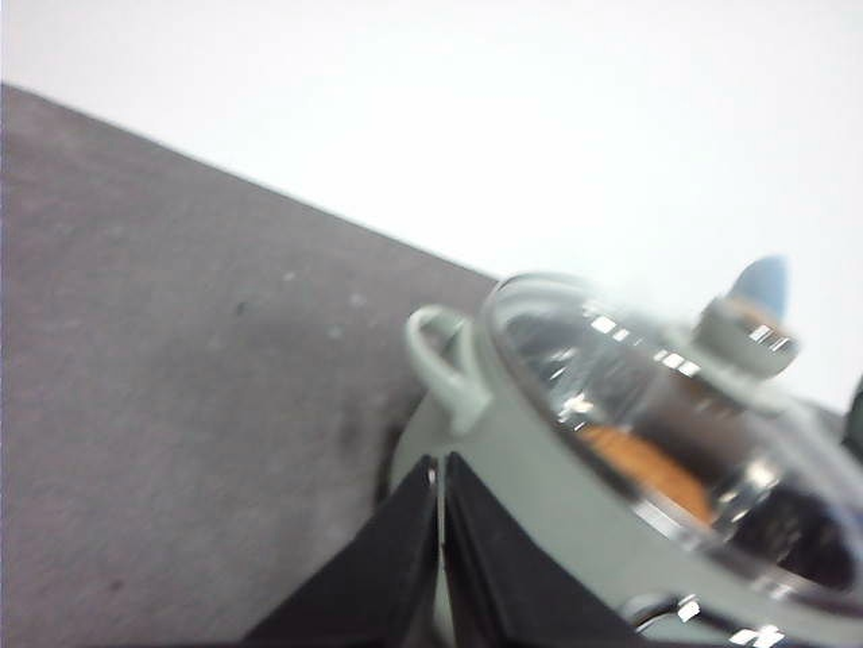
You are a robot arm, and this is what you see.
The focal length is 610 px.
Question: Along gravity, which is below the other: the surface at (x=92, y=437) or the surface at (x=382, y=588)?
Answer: the surface at (x=92, y=437)

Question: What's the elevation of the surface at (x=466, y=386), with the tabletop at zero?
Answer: 12.3 cm

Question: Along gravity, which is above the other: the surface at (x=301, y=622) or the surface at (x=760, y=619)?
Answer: the surface at (x=301, y=622)

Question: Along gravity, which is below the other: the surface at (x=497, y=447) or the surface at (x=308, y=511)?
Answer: the surface at (x=308, y=511)

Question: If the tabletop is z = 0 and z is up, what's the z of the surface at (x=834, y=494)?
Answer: 12.7 cm

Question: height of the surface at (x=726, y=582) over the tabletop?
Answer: 13.0 cm

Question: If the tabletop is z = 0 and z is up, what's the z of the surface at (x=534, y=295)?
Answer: 13.7 cm

